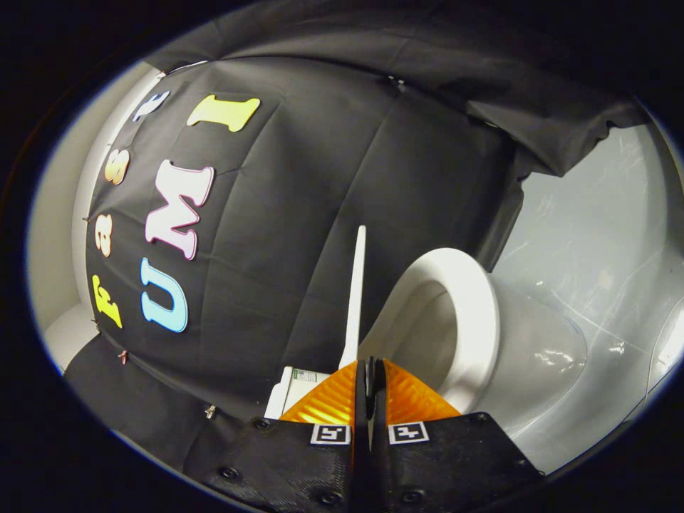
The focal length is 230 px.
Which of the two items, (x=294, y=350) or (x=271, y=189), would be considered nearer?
(x=271, y=189)

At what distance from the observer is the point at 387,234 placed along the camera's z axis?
675 millimetres

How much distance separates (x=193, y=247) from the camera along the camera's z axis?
0.697m

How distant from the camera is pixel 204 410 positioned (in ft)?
2.596

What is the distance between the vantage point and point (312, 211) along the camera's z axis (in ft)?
2.193

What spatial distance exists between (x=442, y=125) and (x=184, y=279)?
1.082 m

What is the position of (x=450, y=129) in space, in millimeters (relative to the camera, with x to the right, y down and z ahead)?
(342, -495, 606)

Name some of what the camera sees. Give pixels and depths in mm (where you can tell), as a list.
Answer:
- toilet seat [475,313]
- black cloth wall [308,214]: 671 mm
- toilet lid [355,296]
- white bowl [536,356]
- shiny grey floor [613,235]

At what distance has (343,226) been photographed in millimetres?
675

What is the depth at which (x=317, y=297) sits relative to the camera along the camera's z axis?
2.341 feet

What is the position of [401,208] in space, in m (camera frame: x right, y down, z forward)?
(0.172, -0.164, 0.660)

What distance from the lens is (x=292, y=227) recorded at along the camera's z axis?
2.227 ft

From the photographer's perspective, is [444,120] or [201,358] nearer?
[444,120]

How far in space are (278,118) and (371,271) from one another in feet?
2.127

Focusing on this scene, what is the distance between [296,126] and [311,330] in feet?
2.477

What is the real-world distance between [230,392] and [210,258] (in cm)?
69.9

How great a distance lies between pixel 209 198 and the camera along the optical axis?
26.20 inches
